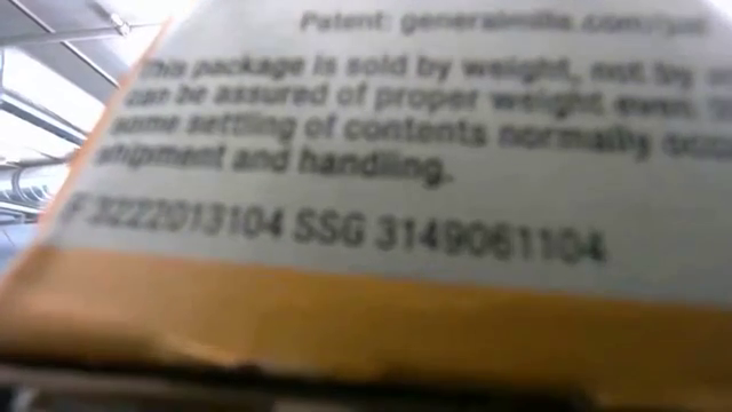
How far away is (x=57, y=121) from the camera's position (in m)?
2.979

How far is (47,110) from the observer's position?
2.884 meters

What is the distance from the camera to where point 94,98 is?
2878mm

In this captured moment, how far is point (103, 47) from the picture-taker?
2.481 meters

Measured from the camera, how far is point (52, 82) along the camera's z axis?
2.661 metres

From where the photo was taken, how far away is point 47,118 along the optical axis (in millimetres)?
2909
